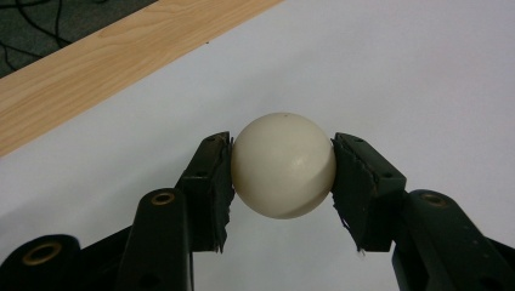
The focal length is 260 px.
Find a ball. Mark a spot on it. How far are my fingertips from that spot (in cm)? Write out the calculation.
Where the fingertips would meet: at (279, 163), depth ≈ 11.4 cm
Ball: at (283, 160), depth ≈ 8.6 cm
Forward = object depth - fingertip depth = 8.6 - 11.4 = -2.8 cm
Right of the fingertips ≈ -0.1 cm
Down from the fingertips ≈ -0.3 cm
Distance = √(forward² + right² + down²) = √((-2.8)² + (-0.1)² + (-0.3)²) = 2.8 cm
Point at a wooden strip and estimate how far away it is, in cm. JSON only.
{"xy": [57, 87], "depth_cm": 25.6}
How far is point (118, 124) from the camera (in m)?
0.220
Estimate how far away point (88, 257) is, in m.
0.061
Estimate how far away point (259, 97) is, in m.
0.230
